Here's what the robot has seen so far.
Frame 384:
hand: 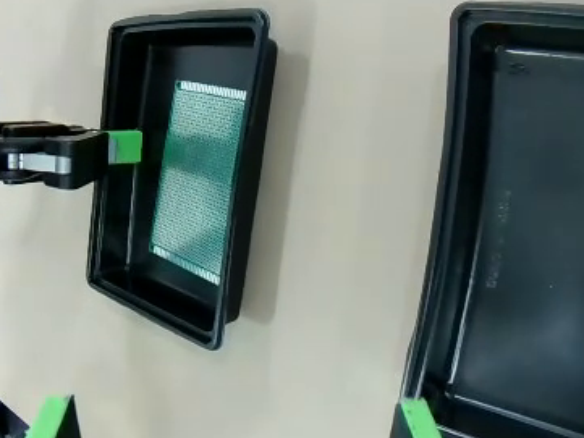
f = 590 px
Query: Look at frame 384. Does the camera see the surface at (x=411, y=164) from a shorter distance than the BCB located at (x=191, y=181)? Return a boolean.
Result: True
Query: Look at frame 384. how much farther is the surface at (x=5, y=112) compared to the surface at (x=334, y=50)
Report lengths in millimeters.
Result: I'd say 221 mm.
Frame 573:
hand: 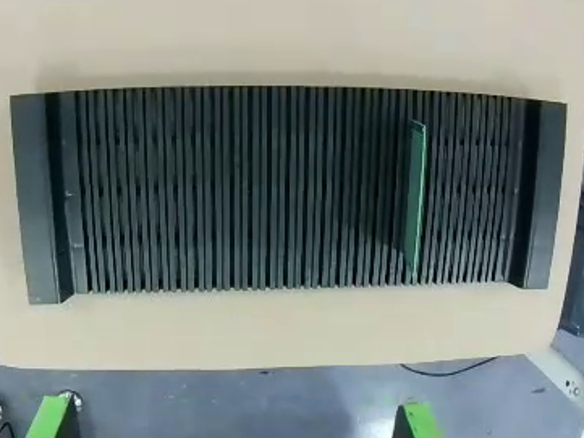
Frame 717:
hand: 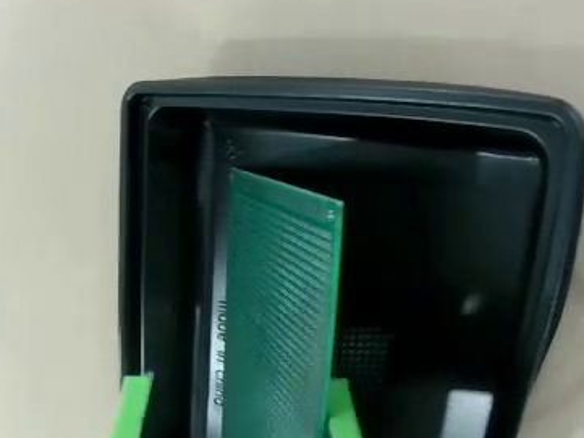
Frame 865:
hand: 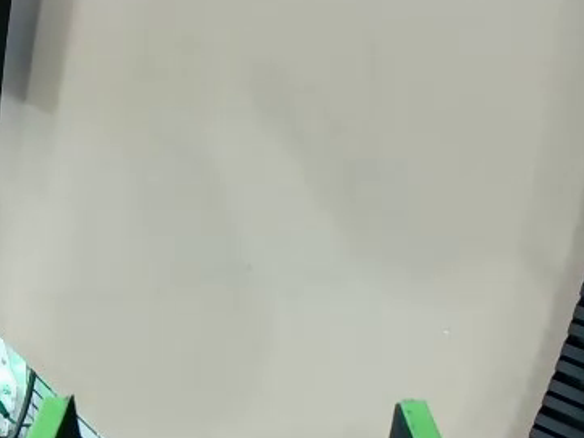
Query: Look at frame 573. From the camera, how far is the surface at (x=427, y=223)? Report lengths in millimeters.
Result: It's about 518 mm away.
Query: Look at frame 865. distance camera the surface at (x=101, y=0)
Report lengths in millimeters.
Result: I'd estimate 405 mm.
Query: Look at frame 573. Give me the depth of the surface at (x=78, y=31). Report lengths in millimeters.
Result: 451 mm or so.
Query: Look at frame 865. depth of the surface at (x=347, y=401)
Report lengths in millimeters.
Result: 299 mm or so.
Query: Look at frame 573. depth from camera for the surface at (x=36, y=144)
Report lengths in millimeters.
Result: It's about 423 mm away.
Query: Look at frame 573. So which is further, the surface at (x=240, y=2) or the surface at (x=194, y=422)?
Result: I think the surface at (x=194, y=422).
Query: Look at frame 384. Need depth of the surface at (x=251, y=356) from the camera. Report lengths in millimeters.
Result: About 344 mm.
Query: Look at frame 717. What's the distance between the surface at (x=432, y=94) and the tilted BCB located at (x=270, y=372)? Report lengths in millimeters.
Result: Best guess: 92 mm.
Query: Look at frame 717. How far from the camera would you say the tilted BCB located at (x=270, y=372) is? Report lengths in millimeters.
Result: Roughly 167 mm.
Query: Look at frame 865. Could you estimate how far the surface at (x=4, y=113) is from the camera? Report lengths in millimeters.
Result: 515 mm.
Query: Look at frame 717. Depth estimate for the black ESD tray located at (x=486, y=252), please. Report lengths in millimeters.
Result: 152 mm, roughly.
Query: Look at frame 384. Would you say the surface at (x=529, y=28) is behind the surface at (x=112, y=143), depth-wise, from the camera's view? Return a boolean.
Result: False
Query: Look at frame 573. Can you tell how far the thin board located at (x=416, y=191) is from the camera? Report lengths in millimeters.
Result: Somewhere near 457 mm.
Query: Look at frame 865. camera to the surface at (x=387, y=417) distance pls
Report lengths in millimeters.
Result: Somewhere near 284 mm.
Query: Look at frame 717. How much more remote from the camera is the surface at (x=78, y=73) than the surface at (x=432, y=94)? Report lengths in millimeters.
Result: Around 114 mm deeper.
